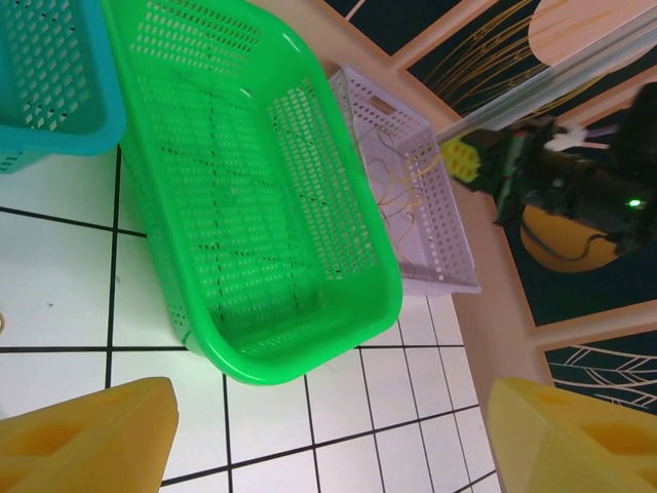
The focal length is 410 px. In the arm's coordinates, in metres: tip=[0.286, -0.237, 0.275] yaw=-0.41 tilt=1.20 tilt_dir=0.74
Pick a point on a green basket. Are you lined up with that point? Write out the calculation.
Green basket: at (272, 249)
Going straight down, the gripper lands at: (19, 459)
Error right in the image ≈ 0.168 m
Error up in the image ≈ 0.223 m
Image right, in the arm's axes = (cos(yaw), sin(yaw)) = (cos(-0.41), sin(-0.41)) = (0.917, -0.399)
Image up, in the arm's axes = (-sin(yaw), cos(yaw)) = (0.399, 0.917)
Move = error right × image right + error up × image up = 0.168 × (0.917, -0.399) + 0.223 × (0.399, 0.917) = (0.243, 0.137) m
New position = tip + move = (0.286, -0.237) + (0.243, 0.137) = (0.529, -0.100) m
Distance to move = √(0.243² + 0.137²) = 0.279 m
Lined up (within 0.02 m)? 0.279 ≥ 0.02, so no
